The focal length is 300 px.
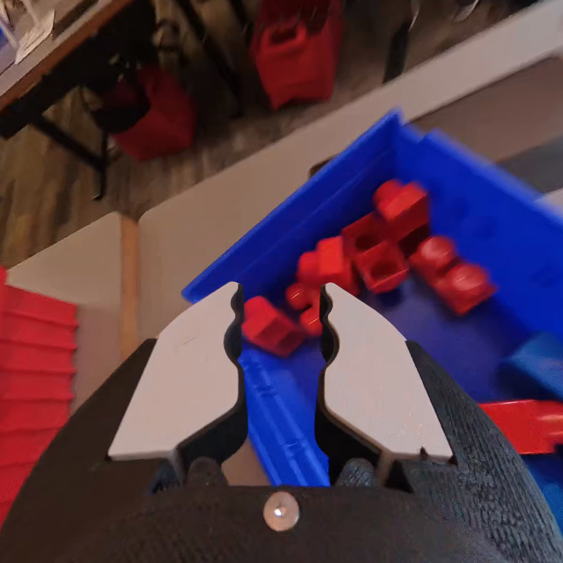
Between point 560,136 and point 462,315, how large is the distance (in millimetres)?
178

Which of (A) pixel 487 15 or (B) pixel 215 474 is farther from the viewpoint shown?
(A) pixel 487 15

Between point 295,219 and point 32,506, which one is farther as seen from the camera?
point 295,219

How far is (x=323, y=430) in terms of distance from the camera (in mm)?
71

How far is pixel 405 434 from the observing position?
0.208 ft

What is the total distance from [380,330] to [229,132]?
1.763 metres

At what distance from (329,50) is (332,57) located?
0.043 meters

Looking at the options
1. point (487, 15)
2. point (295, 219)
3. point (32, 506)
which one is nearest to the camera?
point (32, 506)

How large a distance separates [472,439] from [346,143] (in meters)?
0.353

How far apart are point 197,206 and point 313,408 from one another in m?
0.309

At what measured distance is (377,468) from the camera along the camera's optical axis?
6.0 cm

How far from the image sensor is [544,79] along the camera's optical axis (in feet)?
0.956

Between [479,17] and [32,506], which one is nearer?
[32,506]

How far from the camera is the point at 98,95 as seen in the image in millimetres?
1699

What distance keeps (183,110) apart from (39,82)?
1.989 ft

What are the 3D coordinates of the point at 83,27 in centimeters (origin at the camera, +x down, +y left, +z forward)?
(-87.7, 69.2, 113.9)

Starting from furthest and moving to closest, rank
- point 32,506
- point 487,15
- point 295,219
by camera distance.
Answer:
point 487,15 > point 295,219 > point 32,506

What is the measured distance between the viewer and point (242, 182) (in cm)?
40.6

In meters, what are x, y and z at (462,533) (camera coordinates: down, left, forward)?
(0.040, -0.029, 0.044)

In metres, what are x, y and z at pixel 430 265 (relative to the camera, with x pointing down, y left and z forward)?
(-0.010, -0.116, 0.233)

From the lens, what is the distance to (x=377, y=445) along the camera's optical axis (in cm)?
6.1

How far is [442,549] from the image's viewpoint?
0.042 metres

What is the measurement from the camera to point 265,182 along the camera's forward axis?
1.279 ft
